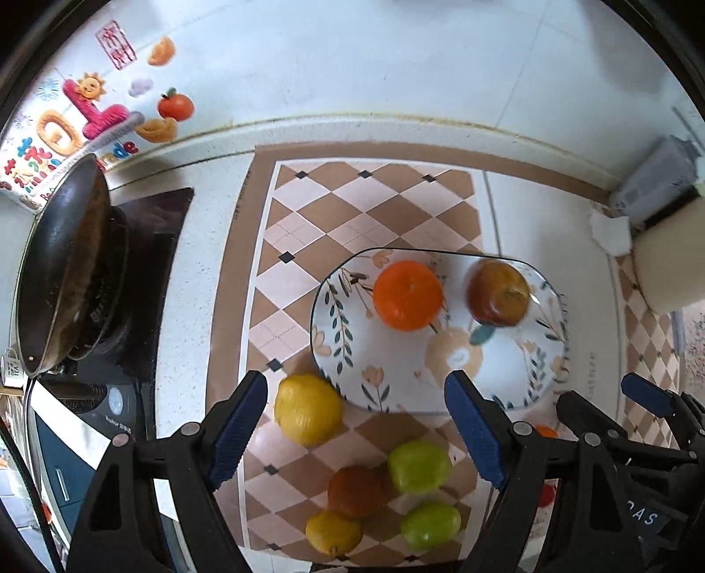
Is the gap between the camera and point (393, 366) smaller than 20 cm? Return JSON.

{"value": false}

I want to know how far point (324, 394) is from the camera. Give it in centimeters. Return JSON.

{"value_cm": 22}

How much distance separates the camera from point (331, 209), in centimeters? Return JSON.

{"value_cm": 31}

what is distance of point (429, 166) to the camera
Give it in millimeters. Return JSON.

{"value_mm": 321}

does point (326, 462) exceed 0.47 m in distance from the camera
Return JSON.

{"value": false}

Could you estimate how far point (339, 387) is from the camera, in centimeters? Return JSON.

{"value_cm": 24}

